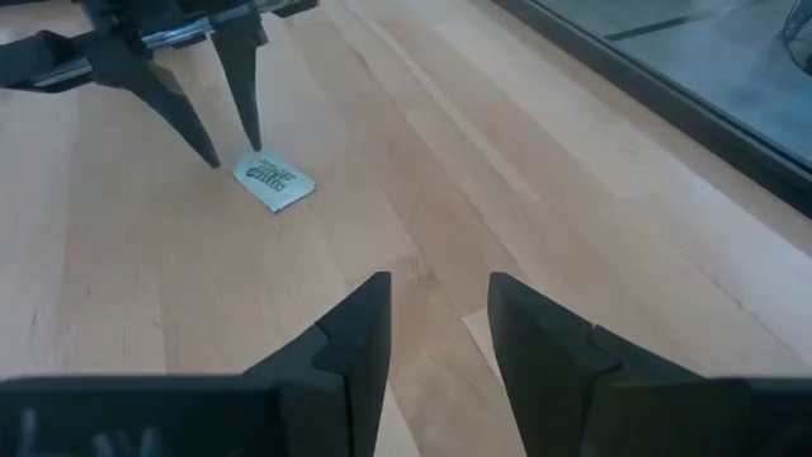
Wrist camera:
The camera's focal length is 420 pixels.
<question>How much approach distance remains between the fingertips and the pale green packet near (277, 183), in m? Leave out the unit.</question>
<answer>0.18</answer>
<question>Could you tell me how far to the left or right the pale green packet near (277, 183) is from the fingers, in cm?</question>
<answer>left 10</answer>
